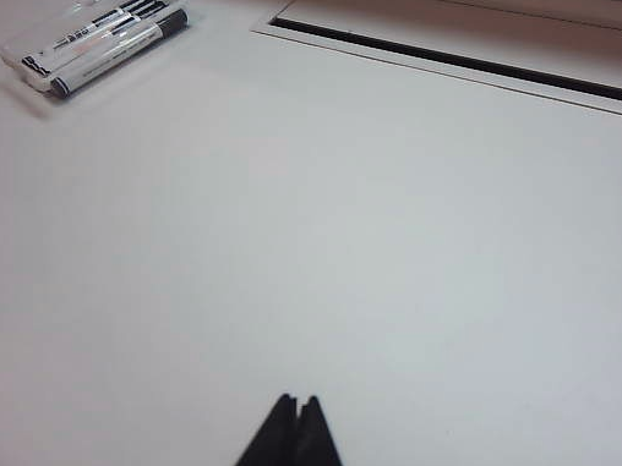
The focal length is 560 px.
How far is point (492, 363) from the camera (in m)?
0.29
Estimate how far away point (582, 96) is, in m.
0.42
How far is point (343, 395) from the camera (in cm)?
28.9
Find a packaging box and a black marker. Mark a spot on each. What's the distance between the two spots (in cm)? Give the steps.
Packaging box: at (89, 23), depth ≈ 56.1 cm
Black marker: at (120, 51), depth ≈ 52.3 cm
Difference in the image plane ≈ 6.0 cm
Depth difference = 56.1 − 52.3 = 3.8 cm
Straight-line distance = √(difference in the image plane² + depth difference²) = √(6.0² + 3.8²) = 7.1 cm
